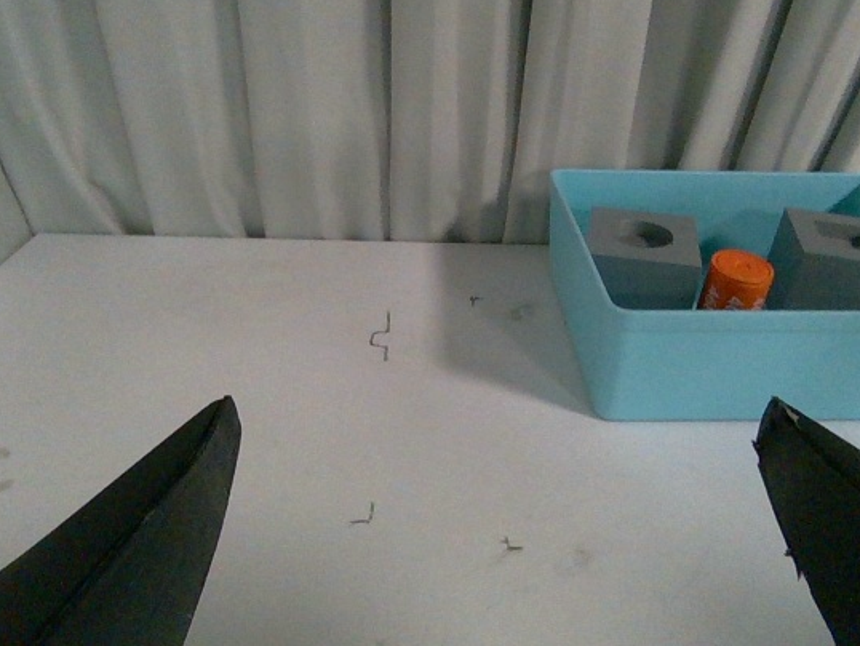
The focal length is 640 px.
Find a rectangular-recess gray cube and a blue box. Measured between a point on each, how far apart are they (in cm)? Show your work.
Rectangular-recess gray cube: pixel (646, 255), depth ~ 49.8 cm
Blue box: pixel (654, 365), depth ~ 42.6 cm
Gap across the image ~ 7.8 cm
Depth gap = 49.8 - 42.6 = 7.2 cm
Total distance = sqrt(gap across the image**2 + depth gap**2) = sqrt(7.8**2 + 7.2**2) = 10.6 cm
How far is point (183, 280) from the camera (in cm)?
61.4
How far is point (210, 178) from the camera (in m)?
0.637
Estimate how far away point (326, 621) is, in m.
0.335
